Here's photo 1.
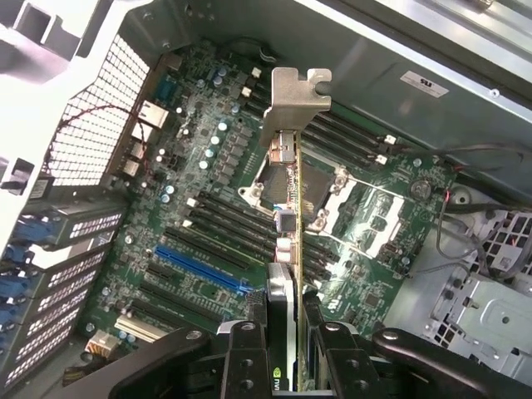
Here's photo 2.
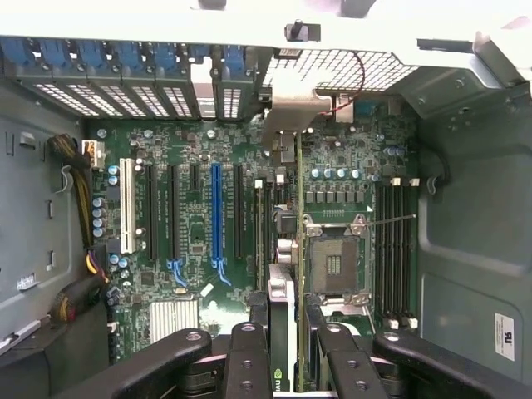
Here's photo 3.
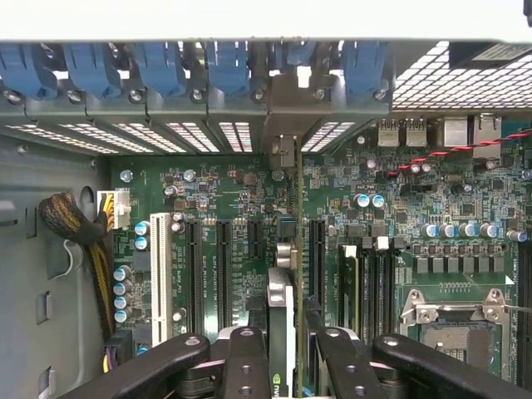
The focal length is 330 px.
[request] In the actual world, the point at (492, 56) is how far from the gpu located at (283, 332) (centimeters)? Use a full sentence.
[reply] The point at (492, 56) and the gpu located at (283, 332) sit about 12 cm from each other.
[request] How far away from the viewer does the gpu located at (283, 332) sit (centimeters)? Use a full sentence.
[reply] From where the picture was taken, the gpu located at (283, 332) is about 14 cm away.
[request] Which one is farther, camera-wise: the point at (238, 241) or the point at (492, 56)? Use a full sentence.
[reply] Given the point at (238, 241) and the point at (492, 56), the farther one from the lens is the point at (238, 241).
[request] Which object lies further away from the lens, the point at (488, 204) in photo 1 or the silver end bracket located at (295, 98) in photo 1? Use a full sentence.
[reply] Of the point at (488, 204) in photo 1 and the silver end bracket located at (295, 98) in photo 1, the one with the larger depth is the point at (488, 204) in photo 1.
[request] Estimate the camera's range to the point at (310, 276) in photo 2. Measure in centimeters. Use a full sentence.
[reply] The estimated depth of the point at (310, 276) in photo 2 from the camera is 33 cm.
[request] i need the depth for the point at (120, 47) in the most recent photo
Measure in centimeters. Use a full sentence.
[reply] The estimated depth of the point at (120, 47) in the most recent photo from the camera is 10 cm.
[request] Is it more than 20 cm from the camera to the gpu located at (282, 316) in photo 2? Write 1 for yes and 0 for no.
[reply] 0
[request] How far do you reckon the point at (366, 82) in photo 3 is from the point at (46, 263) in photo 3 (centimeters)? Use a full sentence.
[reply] Going straight from the point at (366, 82) in photo 3 to the point at (46, 263) in photo 3 covers 17 cm.
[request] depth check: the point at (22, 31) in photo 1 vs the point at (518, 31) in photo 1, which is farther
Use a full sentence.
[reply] Of the point at (22, 31) in photo 1 and the point at (518, 31) in photo 1, the more remote from the camera is the point at (518, 31) in photo 1.
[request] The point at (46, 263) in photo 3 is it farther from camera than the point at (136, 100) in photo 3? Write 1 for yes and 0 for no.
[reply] 1
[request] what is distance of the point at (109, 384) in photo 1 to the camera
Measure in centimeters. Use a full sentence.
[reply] The point at (109, 384) in photo 1 is at a depth of 8 cm.
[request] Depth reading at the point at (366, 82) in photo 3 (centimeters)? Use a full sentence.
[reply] The camera sees the point at (366, 82) in photo 3 at a depth of 10 cm.
